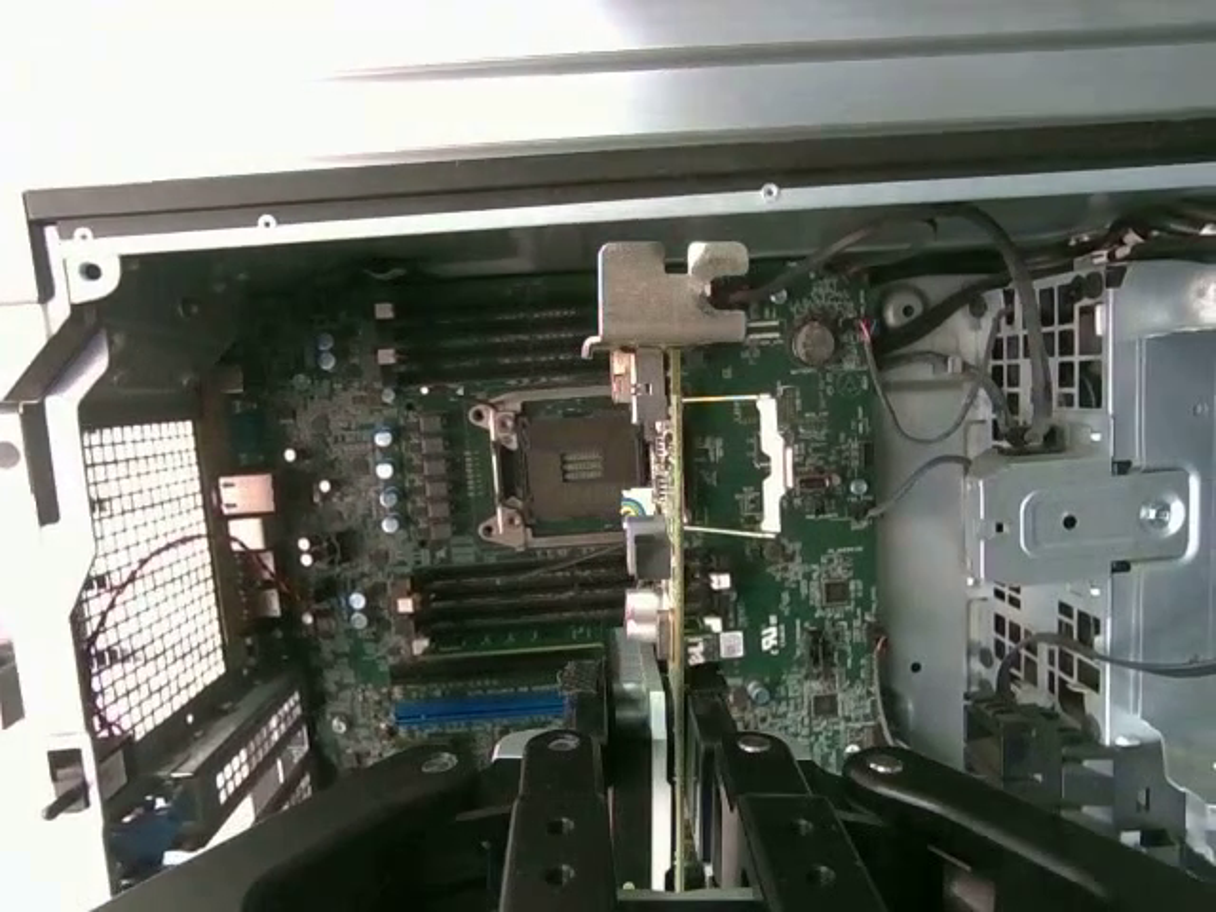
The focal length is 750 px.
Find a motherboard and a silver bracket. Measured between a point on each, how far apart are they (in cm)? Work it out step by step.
Motherboard: at (458, 460), depth ≈ 35.8 cm
Silver bracket: at (1049, 517), depth ≈ 28.8 cm
Gap in the image plane ≈ 24.4 cm
Depth gap = 35.8 - 28.8 = 7.0 cm
Straight-line distance = √(gap in the image plane² + depth gap²) = √(24.4² + 7.0²) = 25.4 cm
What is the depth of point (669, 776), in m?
0.134
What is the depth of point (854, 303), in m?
0.358
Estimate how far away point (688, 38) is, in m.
0.360
